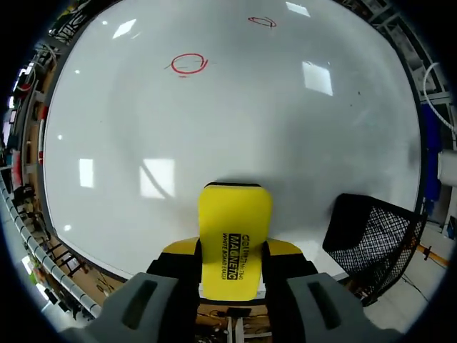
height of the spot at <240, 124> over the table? Approx. 0 millimetres.
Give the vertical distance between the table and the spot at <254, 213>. Approx. 38 millimetres.
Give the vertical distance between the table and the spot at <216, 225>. Approx. 38 millimetres.
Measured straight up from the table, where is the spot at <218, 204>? Approx. 36 millimetres.
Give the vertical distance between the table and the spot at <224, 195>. Approx. 36 millimetres.
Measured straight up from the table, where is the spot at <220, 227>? Approx. 38 millimetres.
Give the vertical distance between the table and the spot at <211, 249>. Approx. 40 millimetres.
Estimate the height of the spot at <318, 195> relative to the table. Approx. 0 millimetres.
